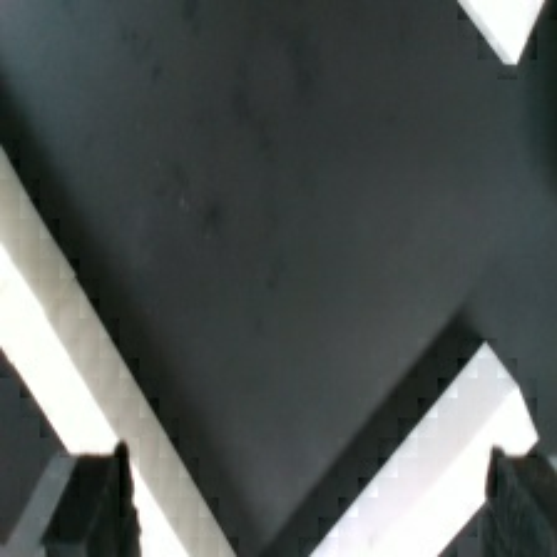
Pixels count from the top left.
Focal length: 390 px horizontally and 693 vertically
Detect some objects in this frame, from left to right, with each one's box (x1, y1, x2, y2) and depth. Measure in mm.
- white rectangular block: [0, 149, 234, 557], 170 mm
- white rectangular block: [313, 343, 537, 557], 190 mm

